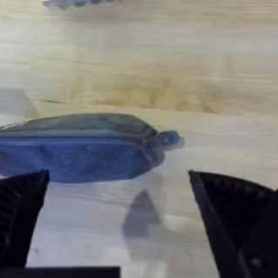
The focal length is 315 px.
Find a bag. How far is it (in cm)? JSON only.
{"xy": [70, 155], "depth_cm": 36.2}
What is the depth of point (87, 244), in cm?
41.1
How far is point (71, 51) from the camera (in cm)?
48.1
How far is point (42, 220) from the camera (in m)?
0.43
